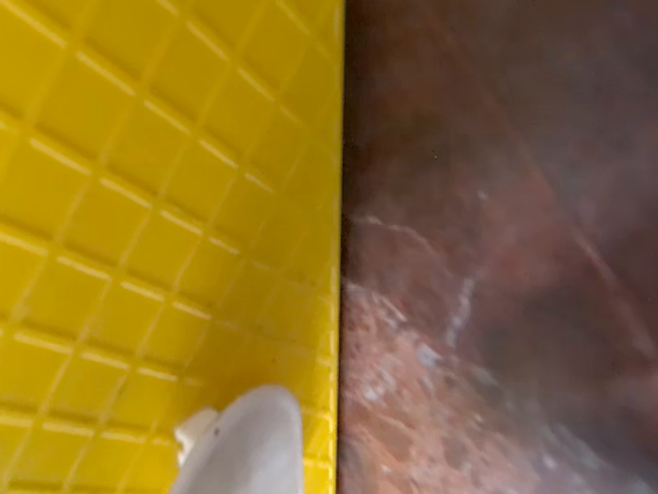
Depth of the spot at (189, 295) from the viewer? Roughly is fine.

94 millimeters

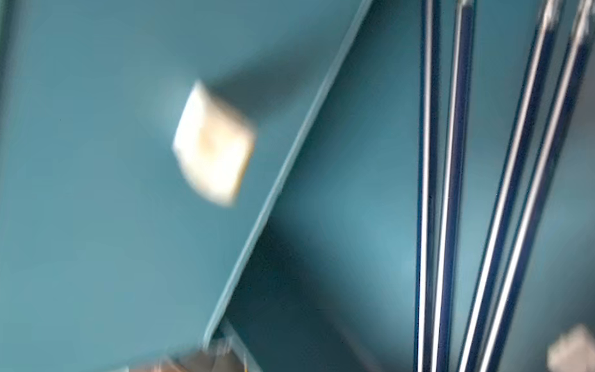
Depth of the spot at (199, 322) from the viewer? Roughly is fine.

167 millimeters

